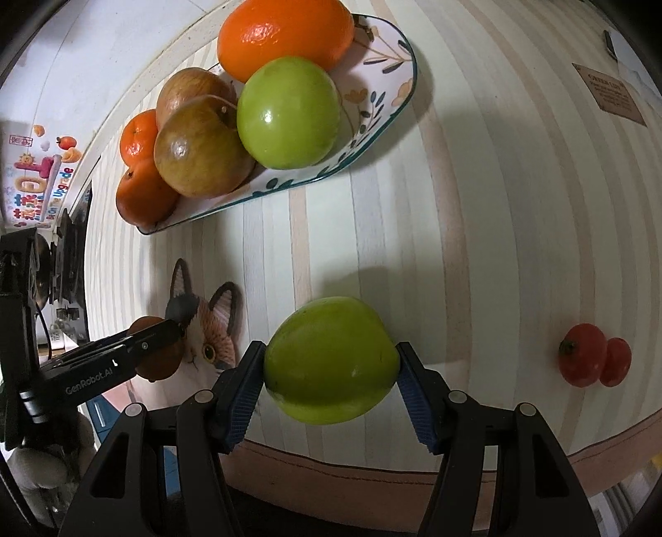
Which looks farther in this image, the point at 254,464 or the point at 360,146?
the point at 254,464

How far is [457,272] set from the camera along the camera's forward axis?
114mm

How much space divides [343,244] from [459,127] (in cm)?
9.6

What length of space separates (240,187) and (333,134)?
2.71 inches

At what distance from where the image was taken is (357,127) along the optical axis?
121mm

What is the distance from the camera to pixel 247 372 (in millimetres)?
90

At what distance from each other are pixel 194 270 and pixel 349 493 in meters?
0.207

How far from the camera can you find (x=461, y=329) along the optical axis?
0.113m

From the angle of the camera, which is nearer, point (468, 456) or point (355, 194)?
point (468, 456)

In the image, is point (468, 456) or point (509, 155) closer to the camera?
point (468, 456)

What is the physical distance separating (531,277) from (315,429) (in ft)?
0.501

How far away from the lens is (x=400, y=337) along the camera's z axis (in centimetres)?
12.5

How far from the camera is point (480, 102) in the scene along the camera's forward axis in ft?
0.339

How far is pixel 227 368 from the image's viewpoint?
171 mm

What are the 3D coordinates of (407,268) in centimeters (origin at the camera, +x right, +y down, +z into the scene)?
(3.9, -0.6, 12.4)

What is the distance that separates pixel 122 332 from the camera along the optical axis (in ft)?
0.566

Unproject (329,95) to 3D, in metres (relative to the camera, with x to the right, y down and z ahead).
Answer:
(0.000, -0.082, 0.091)

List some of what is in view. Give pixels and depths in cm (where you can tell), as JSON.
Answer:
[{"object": "green apple", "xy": [289, 112], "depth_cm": 9.0}, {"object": "brown card", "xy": [612, 92]}]
